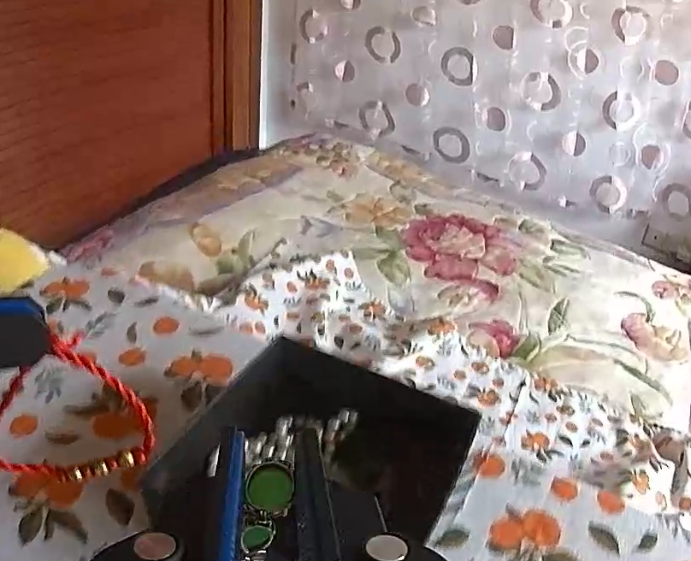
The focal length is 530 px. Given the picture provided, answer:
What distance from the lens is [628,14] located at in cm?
149.7

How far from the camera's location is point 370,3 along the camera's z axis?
1.925 m

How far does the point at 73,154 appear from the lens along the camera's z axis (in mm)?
954

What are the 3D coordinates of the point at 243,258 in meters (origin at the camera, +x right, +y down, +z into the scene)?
(-0.189, -0.041, 0.965)

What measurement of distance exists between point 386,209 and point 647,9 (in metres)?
1.290

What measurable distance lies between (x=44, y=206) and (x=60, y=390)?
75.6 cm

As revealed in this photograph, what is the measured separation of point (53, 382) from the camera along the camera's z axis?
1.069 ft

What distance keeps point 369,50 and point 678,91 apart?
123.3cm

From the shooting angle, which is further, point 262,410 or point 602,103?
point 602,103

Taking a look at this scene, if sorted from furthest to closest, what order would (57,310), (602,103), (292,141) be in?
(602,103) > (292,141) > (57,310)

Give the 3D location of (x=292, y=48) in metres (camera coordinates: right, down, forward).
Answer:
(-0.204, -1.025, 2.160)

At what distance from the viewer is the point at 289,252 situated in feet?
3.330

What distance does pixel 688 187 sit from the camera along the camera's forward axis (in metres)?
1.658

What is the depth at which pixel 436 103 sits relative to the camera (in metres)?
2.013

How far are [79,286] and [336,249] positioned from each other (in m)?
0.669

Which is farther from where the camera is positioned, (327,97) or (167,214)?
(327,97)

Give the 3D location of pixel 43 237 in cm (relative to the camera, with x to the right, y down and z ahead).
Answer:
(-60.5, -9.6, 93.8)

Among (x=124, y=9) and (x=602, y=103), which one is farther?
(x=602, y=103)

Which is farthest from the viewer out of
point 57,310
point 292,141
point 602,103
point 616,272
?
point 602,103

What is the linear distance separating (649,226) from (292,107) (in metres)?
1.605

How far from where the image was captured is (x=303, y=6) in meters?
2.044

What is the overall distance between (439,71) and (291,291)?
1451 millimetres

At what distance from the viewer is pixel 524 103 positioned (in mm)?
1845
